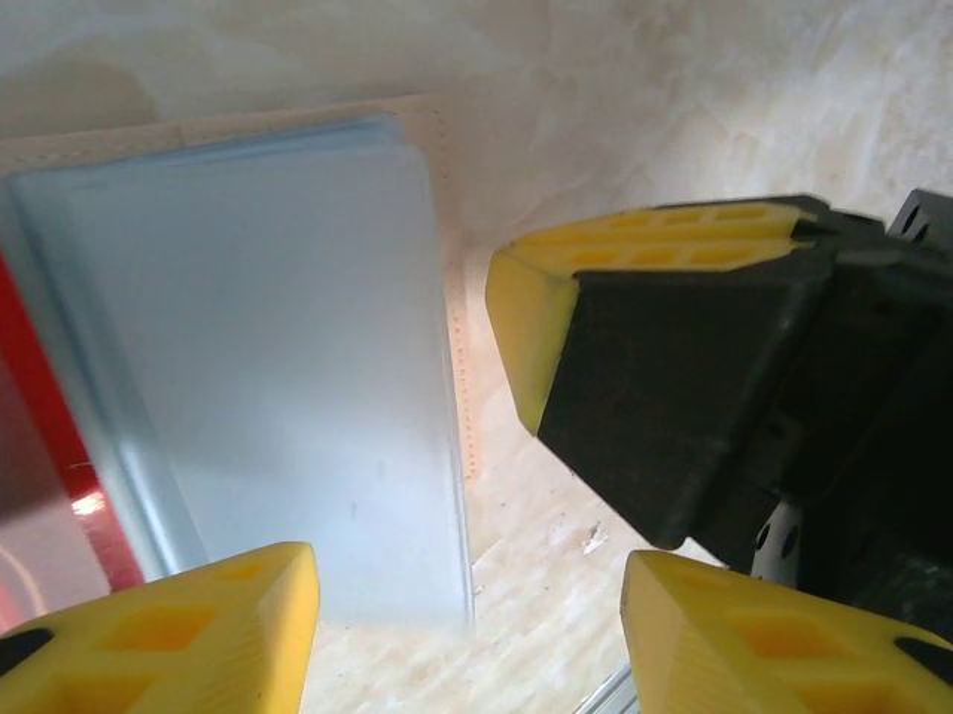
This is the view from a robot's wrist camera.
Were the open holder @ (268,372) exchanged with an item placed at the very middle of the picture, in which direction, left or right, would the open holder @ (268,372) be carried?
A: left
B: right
B
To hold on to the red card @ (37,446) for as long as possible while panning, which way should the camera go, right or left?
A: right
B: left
B
